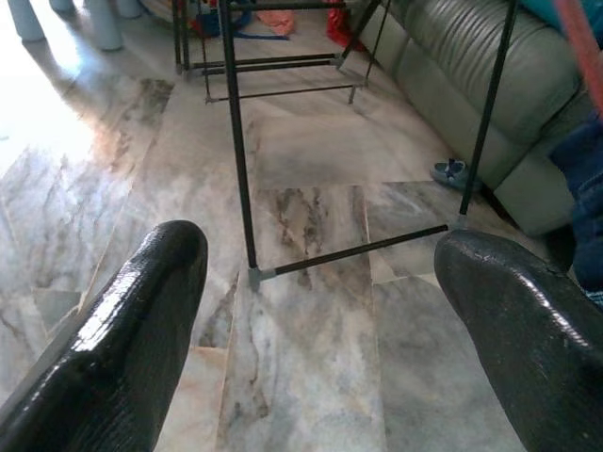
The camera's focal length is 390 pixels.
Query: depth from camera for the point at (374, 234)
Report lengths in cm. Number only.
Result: 95.6
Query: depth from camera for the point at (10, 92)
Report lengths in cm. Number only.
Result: 107.9
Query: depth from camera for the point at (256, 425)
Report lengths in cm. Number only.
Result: 66.5
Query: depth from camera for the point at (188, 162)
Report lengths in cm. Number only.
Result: 101.0
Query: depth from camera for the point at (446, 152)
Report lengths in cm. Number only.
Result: 118.6
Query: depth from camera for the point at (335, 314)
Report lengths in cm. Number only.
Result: 81.1
